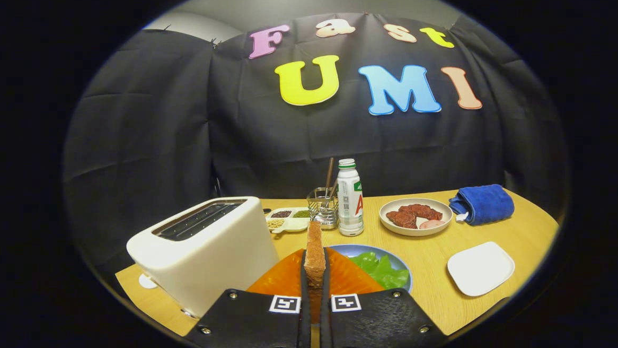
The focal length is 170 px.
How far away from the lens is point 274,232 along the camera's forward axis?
1.383ft

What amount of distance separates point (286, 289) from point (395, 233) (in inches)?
14.27

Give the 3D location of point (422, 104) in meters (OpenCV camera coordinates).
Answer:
(0.487, -0.352, 0.561)

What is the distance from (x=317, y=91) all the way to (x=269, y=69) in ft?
1.010

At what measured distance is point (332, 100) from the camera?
0.666 m

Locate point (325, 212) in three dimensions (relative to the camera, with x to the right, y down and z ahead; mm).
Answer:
(44, 120, 454)

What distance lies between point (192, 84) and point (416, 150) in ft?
3.849

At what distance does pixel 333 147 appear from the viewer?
2.281ft

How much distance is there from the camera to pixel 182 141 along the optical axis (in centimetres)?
63.5

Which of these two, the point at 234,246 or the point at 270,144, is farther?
the point at 270,144

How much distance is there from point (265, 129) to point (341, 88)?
15.63 inches

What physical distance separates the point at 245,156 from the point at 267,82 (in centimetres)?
43.4

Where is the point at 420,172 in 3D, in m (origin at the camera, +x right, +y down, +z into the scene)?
(0.479, -0.012, 0.626)

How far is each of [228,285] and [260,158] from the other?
679 millimetres

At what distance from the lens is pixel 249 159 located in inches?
30.56

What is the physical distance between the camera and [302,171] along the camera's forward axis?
28.96 inches

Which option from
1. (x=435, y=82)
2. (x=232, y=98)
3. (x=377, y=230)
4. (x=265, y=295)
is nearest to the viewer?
(x=265, y=295)

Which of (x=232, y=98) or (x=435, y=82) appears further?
(x=232, y=98)

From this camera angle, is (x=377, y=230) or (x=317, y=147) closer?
(x=377, y=230)

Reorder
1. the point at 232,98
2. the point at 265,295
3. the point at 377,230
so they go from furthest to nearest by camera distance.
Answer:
the point at 232,98
the point at 377,230
the point at 265,295

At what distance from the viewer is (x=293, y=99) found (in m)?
0.696

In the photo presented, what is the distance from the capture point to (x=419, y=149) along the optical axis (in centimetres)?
60.9

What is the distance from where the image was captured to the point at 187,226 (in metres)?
0.182
